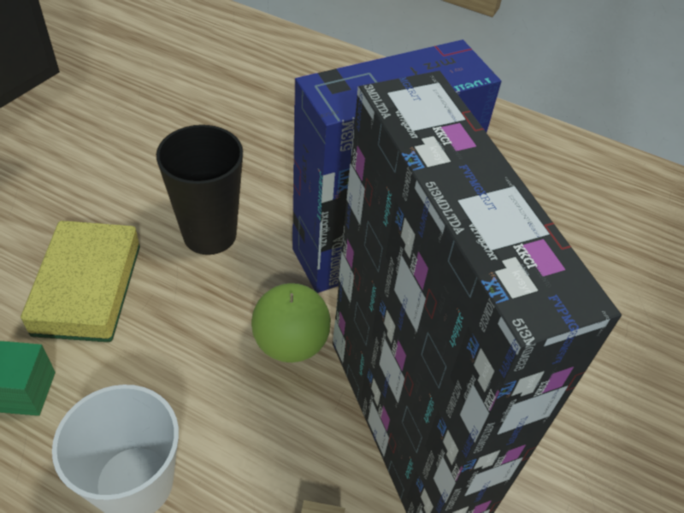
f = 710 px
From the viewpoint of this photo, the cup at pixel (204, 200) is 63 cm away.
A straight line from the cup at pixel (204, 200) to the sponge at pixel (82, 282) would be 13 cm long.
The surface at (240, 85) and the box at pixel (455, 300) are 58 cm apart.
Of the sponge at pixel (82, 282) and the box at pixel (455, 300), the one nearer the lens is the box.
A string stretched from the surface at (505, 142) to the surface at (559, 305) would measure 54 cm.
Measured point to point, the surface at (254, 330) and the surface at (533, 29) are 202 cm apart.
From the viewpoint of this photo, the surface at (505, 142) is 84 cm away.
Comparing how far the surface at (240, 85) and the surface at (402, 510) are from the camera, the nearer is the surface at (402, 510).
